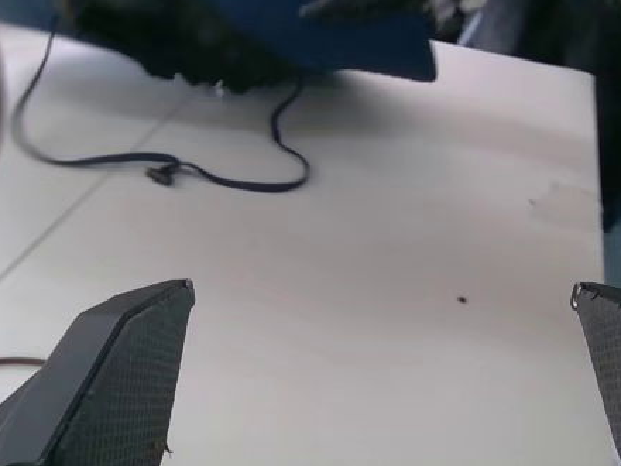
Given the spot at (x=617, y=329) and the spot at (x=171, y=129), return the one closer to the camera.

the spot at (x=617, y=329)

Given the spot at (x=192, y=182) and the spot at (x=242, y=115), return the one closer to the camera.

the spot at (x=192, y=182)

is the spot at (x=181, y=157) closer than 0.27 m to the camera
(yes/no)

no

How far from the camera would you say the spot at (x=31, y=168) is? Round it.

approximately 0.44 m

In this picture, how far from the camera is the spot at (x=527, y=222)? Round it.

approximately 0.43 m

